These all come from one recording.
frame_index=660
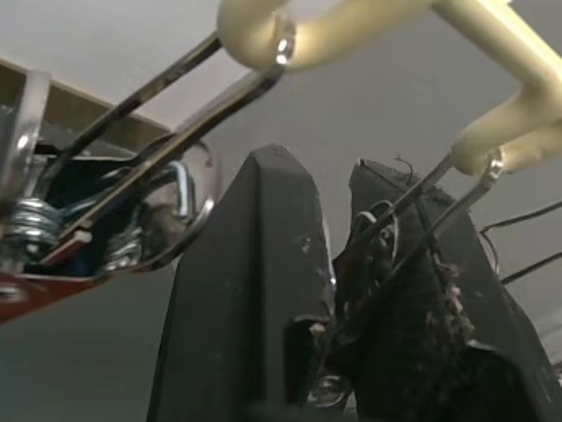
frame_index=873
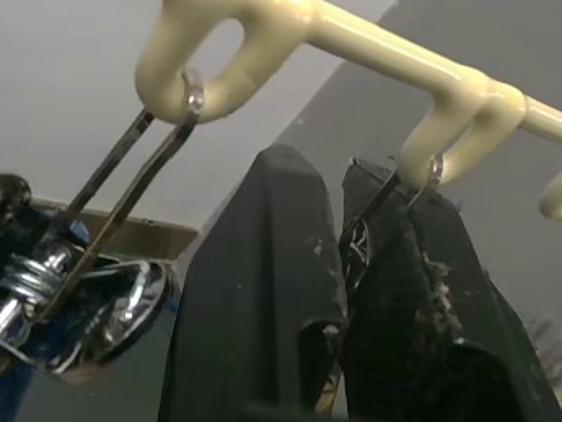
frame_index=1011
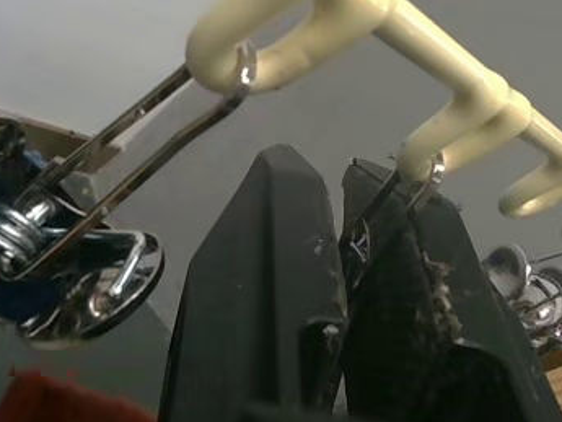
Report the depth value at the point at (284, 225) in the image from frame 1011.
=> 72 millimetres
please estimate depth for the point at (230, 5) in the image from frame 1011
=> 73 millimetres
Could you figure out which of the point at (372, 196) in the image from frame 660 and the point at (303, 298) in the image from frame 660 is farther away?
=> the point at (372, 196) in the image from frame 660
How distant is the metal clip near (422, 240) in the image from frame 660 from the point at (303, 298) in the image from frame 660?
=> 18 millimetres
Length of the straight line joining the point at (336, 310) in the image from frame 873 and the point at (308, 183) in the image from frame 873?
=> 19 millimetres
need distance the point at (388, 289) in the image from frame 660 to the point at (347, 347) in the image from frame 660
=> 9 millimetres
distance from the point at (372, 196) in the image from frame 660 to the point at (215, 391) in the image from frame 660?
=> 35 millimetres
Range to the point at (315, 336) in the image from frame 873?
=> 65 millimetres
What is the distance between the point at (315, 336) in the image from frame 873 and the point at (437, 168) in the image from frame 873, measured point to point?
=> 35 millimetres
